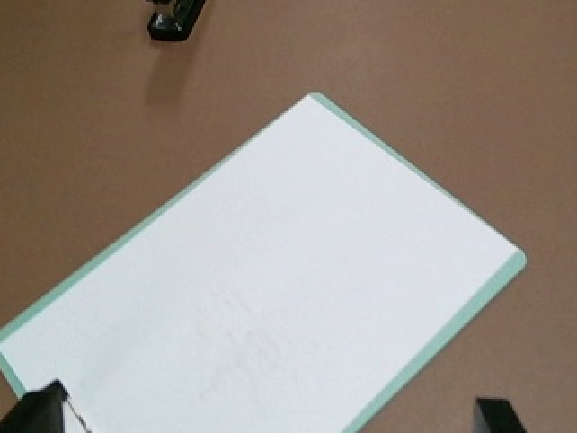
1. Between the surface at (x=360, y=281) and the surface at (x=63, y=130), what's closest to the camera?
The surface at (x=360, y=281).
2. How far away does the surface at (x=480, y=369) sit from the point where this was shot (mm)?
432 millimeters.
3. From where the camera sits, does the surface at (x=516, y=81) lie nearer than the surface at (x=159, y=362)?
No.
4. how far away is the surface at (x=243, y=329) from the camera in this shot
(in mm)
471 millimeters.
5. is the surface at (x=320, y=327) closer than 200 millimeters to the camera
No.
